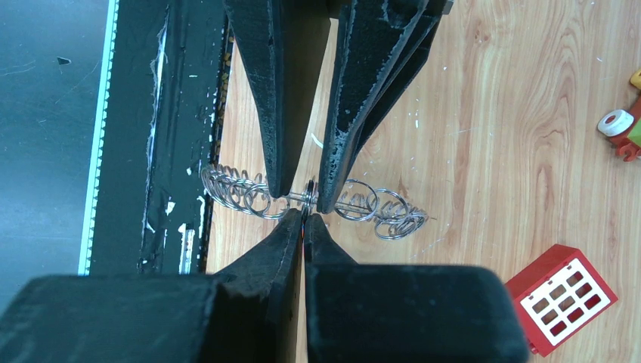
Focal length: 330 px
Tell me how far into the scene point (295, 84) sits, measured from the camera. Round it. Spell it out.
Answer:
Four inches.
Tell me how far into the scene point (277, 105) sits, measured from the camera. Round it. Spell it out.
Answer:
Four inches.
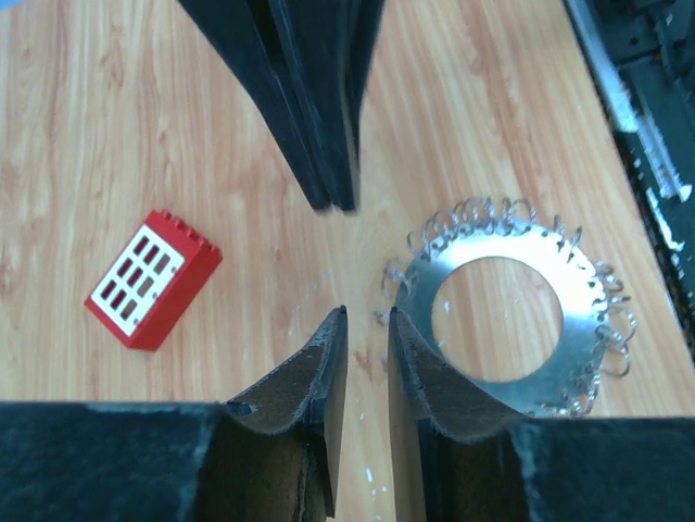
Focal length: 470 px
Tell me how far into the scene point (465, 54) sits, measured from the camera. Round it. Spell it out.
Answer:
Fifteen inches.
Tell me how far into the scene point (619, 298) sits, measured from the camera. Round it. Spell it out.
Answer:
Eleven inches.
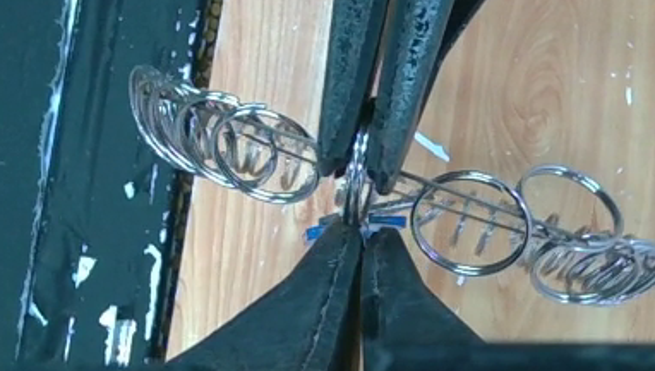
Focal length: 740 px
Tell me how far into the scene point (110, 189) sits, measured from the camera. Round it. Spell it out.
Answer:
Fifteen inches.
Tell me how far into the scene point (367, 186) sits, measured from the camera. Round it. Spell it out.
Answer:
Five inches.
